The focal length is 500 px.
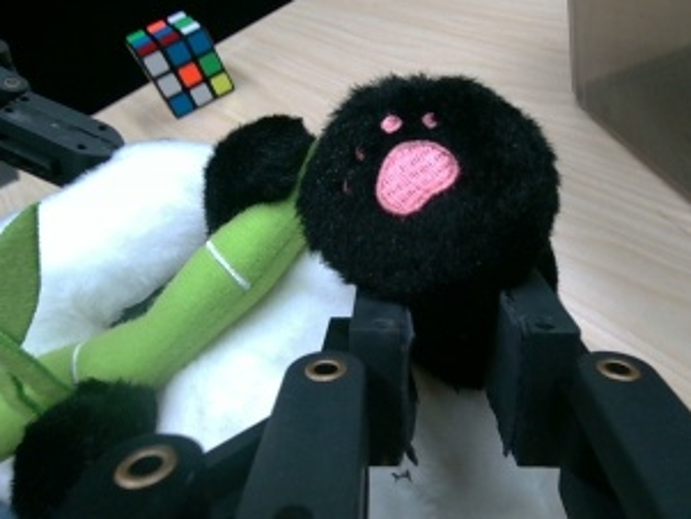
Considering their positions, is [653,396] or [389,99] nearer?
[653,396]

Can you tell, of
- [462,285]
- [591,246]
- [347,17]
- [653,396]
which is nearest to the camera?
[653,396]

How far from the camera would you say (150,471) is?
0.191ft

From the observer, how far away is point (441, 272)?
0.079 meters

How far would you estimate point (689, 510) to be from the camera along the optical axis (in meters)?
0.043

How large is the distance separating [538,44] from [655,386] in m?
0.367

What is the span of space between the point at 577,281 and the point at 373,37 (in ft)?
1.026

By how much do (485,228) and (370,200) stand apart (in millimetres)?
20

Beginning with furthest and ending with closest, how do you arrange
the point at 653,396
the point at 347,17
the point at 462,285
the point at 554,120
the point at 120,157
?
1. the point at 347,17
2. the point at 554,120
3. the point at 120,157
4. the point at 462,285
5. the point at 653,396

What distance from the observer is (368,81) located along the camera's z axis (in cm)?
39.3

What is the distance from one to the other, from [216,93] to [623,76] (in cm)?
32.2

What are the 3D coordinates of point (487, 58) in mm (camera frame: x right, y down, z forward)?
(109, -153, 369)

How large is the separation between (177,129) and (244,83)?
7.3cm

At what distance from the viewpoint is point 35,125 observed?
0.183 meters

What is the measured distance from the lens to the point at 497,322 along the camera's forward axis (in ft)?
0.276

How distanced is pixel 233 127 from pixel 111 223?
9.96 inches

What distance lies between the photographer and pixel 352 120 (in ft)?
0.284

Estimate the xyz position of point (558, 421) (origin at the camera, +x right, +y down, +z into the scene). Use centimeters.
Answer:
(3.3, 2.5, 7.4)

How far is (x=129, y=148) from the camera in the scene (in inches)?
7.31

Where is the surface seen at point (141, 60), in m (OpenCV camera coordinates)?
(-0.160, -0.157, 0.411)

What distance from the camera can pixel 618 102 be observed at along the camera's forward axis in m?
0.255

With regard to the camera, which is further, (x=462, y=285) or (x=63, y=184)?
(x=63, y=184)

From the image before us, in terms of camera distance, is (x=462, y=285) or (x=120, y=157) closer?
(x=462, y=285)
